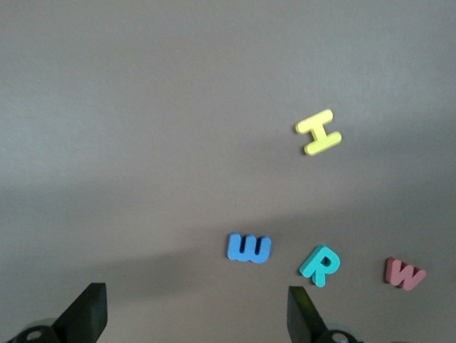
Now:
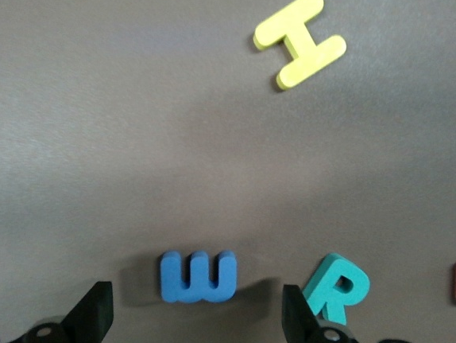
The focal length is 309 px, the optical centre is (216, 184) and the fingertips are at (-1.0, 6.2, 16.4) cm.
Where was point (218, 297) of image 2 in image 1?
[258, 260]
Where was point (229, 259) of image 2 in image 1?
[267, 240]
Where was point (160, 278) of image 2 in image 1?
[228, 245]
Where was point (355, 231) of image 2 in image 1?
[335, 233]
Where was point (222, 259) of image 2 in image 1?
[262, 239]
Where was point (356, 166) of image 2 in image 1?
[339, 198]
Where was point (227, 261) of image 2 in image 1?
[265, 241]
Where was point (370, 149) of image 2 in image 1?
[348, 190]
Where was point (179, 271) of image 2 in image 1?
[239, 243]
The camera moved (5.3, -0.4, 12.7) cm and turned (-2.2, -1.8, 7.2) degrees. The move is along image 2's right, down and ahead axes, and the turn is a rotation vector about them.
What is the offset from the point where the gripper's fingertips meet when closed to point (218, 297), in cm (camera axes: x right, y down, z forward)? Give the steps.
Same point in image 1: (258, 260)
Lens distortion: small
Without the rotation = (258, 260) rotated by (2.2, 1.8, -7.2) degrees = (276, 241)
Disparity in x = 276 - 218 = 58 px
Pixels from centre = 276 - 216 = 60 px
Depth = (focal length * move right - pixels from centre * move ahead) / disparity = (309 * 5.3 - 60 * 12.7) / 58 = (1637.7 - 762) / 58 = 875.7 / 58 = 15.1 cm
Right of the camera = (x - centre x) * depth / focal length = (218 - 216) * 15.1 / 309 = 0.1 cm
Down from the camera = (y - centre y) * depth / focal length = (297 - 184) * 15.1 / 309 = 5.5 cm
Offset = (right, down, depth) - fingertips = (0.1, 5.5, 15.1) - (-1.0, 6.2, 16.4) = (1.1, -0.7, -1.3) cm
Between the fingers? yes
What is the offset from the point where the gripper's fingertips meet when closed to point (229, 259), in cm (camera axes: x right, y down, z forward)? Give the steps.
Same point in image 1: (267, 240)
Lens distortion: small
Without the rotation = (267, 240) rotated by (2.2, 1.8, -7.2) degrees = (283, 221)
Disparity in x = 283 - 229 = 54 px
Pixels from centre = 283 - 216 = 67 px
Depth = (focal length * move right - pixels from centre * move ahead) / disparity = (309 * 5.3 - 67 * 12.7) / 54 = (1637.7 - 850.9) / 54 = 786.8 / 54 = 14.6 cm
Right of the camera = (x - centre x) * depth / focal length = (229 - 216) * 14.6 / 309 = 0.6 cm
Down from the camera = (y - centre y) * depth / focal length = (259 - 184) * 14.6 / 309 = 3.5 cm
Offset = (right, down, depth) - fingertips = (0.6, 3.5, 14.6) - (-1.0, 6.2, 16.4) = (1.6, -2.7, -1.8) cm
Between the fingers? no
